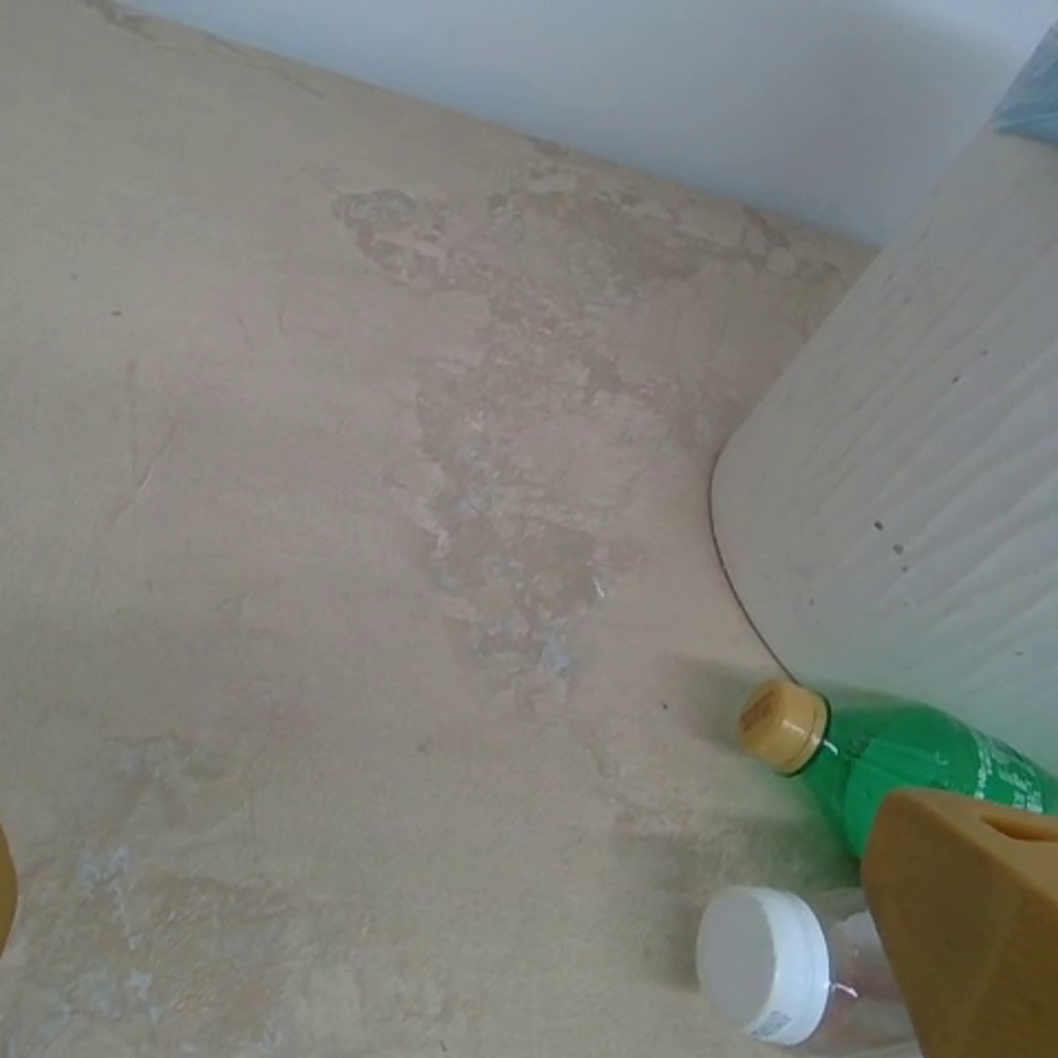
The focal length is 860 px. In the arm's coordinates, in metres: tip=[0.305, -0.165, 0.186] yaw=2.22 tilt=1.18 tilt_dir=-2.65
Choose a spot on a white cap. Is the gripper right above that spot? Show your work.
White cap: pixel (763, 964)
Spot straight below the gripper: (183, 1056)
Error right in the picture ≈ 0.147 m
Error up in the picture ≈ 0.024 m
Picture right, in the arm's axes = (cos(yaw), sin(yaw)) = (cos(2.22), sin(2.22)) = (-0.605, 0.797)
Picture up, in the arm's axes = (-sin(yaw), cos(yaw)) = (-0.797, -0.605)
Move = error right * picture right + error up * picture up = 0.147 * (-0.605, 0.797) + 0.024 * (-0.797, -0.605) = (-0.108, 0.103) m
New position = tip + move = (0.305, -0.165) + (-0.108, 0.103) = (0.197, -0.062) m
Length of the move = sqrt((-0.108)^2 + 0.103^2) = 0.149 m
Lined up (within 0.02 m)? 0.149 >= 0.02, so no
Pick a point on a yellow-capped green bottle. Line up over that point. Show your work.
Yellow-capped green bottle: pixel (929, 761)
Spot straight below the gripper: (183, 1056)
Error right in the picture ≈ 0.223 m
Error up in the picture ≈ 0.091 m
Picture right, in the arm's axes = (cos(yaw), sin(yaw)) = (cos(2.22), sin(2.22)) = (-0.605, 0.797)
Picture up, in the arm's axes = (-sin(yaw), cos(yaw)) = (-0.797, -0.605)
Move = error right * picture right + error up * picture up = 0.223 * (-0.605, 0.797) + 0.091 * (-0.797, -0.605) = (-0.207, 0.123) m
New position = tip + move = (0.305, -0.165) + (-0.207, 0.123) = (0.098, -0.042) m
Length of the move = sqrt((-0.207)^2 + 0.123^2) = 0.241 m
Lined up before moving (within 0.02 m)? 0.241 >= 0.02, so no
